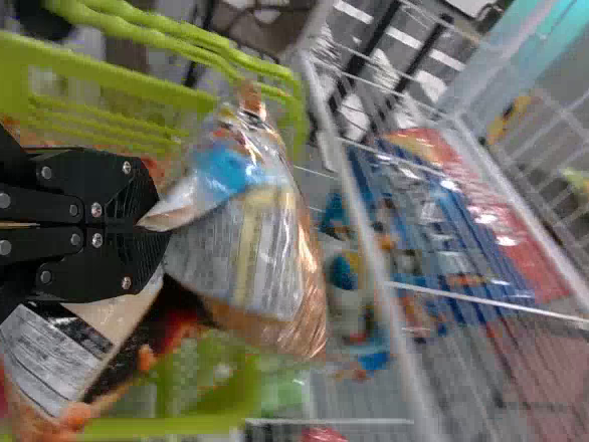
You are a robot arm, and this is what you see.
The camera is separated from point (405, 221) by 45.9 cm.
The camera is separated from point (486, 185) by 48.4 cm.
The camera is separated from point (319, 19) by 45.9 cm.
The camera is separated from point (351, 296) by 47.2 cm.
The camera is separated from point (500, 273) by 41.2 cm.
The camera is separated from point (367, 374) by 49.0 cm.
